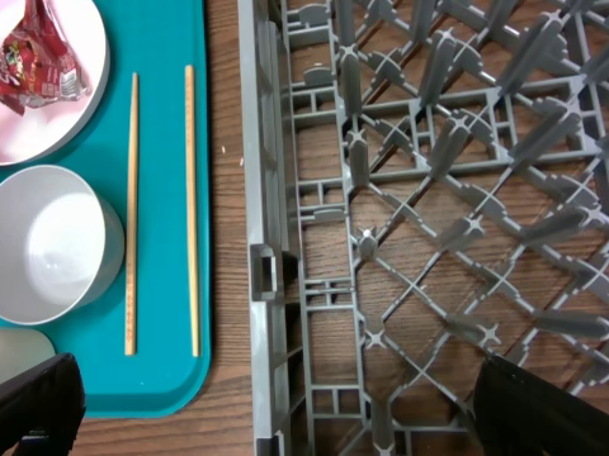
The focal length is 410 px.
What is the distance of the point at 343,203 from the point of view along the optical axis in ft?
0.96

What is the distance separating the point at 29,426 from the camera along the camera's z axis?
7.3 cm

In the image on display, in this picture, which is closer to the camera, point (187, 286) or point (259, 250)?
point (259, 250)

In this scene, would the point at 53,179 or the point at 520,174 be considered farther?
the point at 53,179

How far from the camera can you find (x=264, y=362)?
0.20m

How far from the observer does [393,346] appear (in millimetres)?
273

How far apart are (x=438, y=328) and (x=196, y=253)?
0.18 metres

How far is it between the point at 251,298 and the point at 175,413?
0.16 meters

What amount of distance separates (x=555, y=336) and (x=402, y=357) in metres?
0.09

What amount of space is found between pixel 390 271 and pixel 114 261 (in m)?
0.20

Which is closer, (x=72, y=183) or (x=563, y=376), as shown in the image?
(x=563, y=376)

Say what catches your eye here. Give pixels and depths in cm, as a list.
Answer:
- teal tray [160, 379]: 30.9 cm
- rack wall [269, 253]: 21.9 cm

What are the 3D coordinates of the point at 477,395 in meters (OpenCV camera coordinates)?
(0.040, 0.039, 0.098)

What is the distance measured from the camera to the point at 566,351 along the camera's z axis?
0.27 m

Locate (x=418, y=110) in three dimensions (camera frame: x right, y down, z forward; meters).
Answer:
(0.079, -0.082, 0.294)

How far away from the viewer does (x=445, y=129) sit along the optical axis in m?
0.22

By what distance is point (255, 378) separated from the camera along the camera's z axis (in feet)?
0.66

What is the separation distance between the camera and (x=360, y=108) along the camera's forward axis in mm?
289
